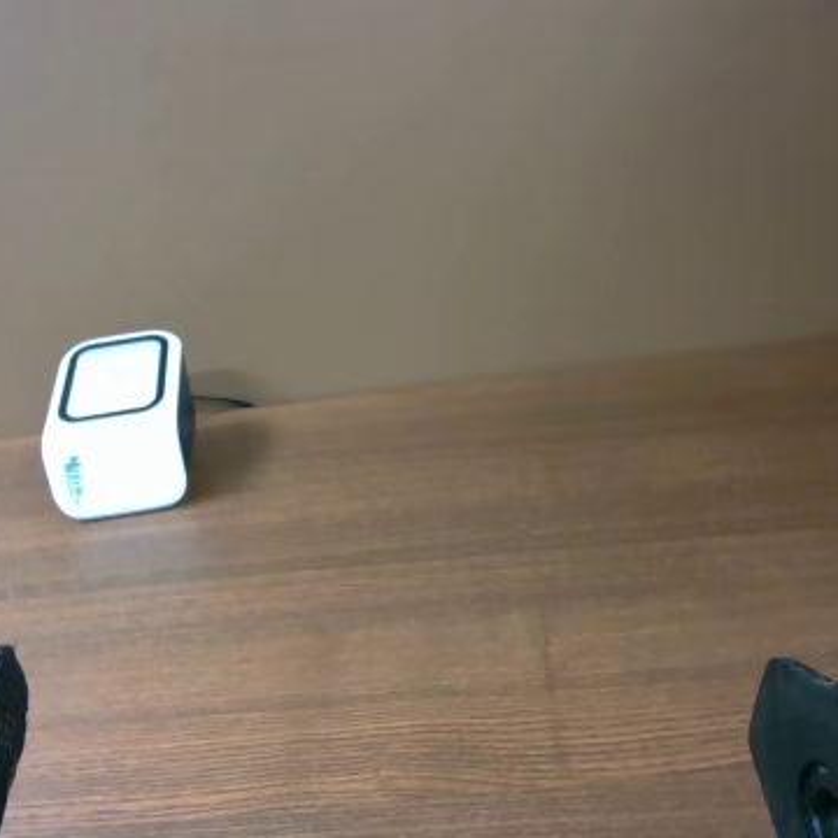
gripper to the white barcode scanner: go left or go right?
left
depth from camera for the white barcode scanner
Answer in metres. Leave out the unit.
0.487
